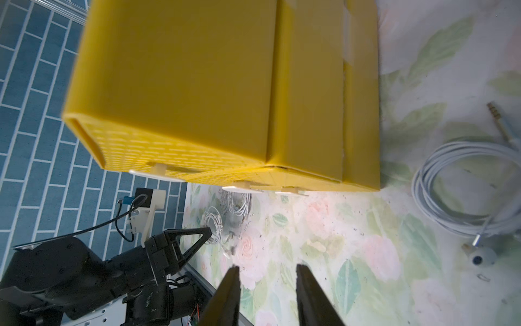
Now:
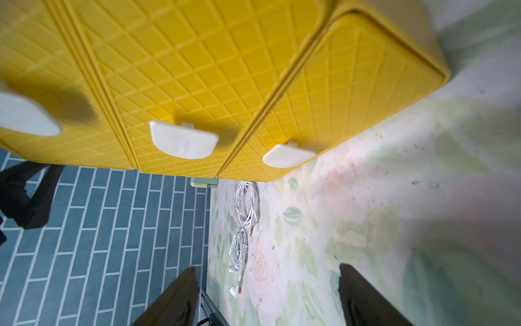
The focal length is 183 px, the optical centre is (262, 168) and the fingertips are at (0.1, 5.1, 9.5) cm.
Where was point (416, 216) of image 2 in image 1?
[351, 245]
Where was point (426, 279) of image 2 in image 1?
[349, 273]
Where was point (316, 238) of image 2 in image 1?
[295, 239]
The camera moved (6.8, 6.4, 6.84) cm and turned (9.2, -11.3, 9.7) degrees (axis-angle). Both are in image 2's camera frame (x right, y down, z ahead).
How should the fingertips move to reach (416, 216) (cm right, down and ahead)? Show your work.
Same point in image 1: (351, 245)
Lens distortion: small, but non-square pixels can throw off triangulation
Depth ≈ 9.8 cm
Right of the camera ≈ 8.2 cm
Down from the camera ≈ 2.3 cm
Offset = (right, down, depth) − fingertips = (8.2, 2.3, 9.8) − (0.1, 5.1, 9.5) = (8.1, -2.8, 0.3) cm
Between the fingers? no
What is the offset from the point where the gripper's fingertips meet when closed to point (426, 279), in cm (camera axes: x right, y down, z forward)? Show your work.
Same point in image 1: (349, 273)
Lens distortion: small, but non-square pixels can throw off triangulation
Depth ≈ 9.1 cm
Right of the camera ≈ 8.2 cm
Down from the camera ≈ 5.1 cm
Offset = (right, down, depth) − fingertips = (8.2, 5.1, 9.1) − (0.1, 5.1, 9.5) = (8.1, 0.0, -0.4) cm
Between the fingers? no
